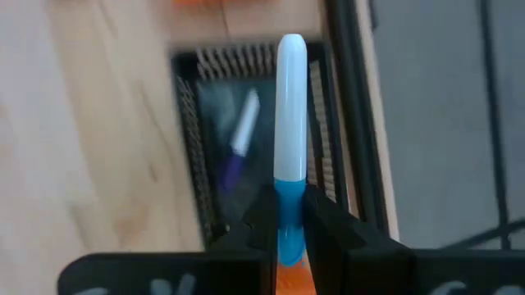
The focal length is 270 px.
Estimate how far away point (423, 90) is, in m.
1.306
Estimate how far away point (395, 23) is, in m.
1.233
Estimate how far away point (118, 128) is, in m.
0.210
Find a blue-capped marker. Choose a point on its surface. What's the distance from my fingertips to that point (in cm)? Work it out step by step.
Where the fingertips would meet: at (288, 193), depth ≈ 10.9 cm
Blue-capped marker: at (292, 60), depth ≈ 8.8 cm
Ahead = object depth - fingertip depth = 8.8 - 10.9 = -2.1 cm
Right of the fingertips ≈ -0.1 cm
Down from the fingertips ≈ -4.8 cm
Straight-line distance = √(ahead² + right² + down²) = √((-2.1)² + (-0.1)² + (-4.8)²) = 5.2 cm
